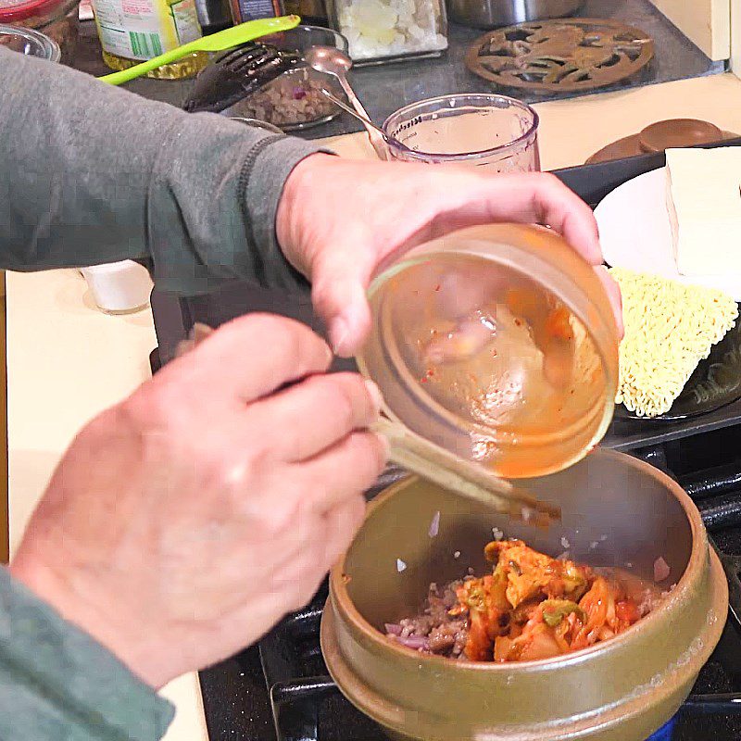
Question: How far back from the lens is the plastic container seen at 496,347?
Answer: 0.752 meters.

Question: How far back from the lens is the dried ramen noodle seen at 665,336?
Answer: 0.886 meters.

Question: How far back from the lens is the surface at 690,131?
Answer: 1.080 meters.

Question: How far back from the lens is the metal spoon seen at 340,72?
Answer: 1.183 meters.

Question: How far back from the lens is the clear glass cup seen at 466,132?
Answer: 1.105 meters.

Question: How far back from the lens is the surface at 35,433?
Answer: 0.966 meters.

